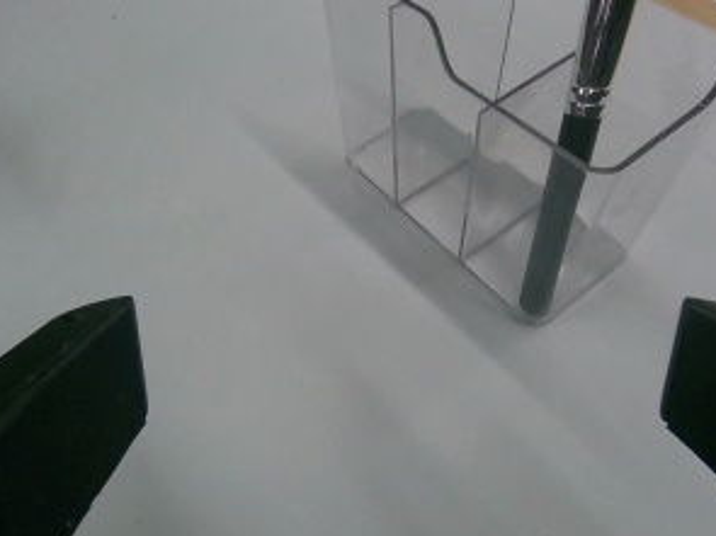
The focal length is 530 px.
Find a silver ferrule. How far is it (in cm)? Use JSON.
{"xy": [588, 69], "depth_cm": 15.9}
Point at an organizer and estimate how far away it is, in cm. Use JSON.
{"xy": [467, 139], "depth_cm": 16.8}
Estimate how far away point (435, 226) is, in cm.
22.4
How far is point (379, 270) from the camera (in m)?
0.227
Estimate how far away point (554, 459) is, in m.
0.180
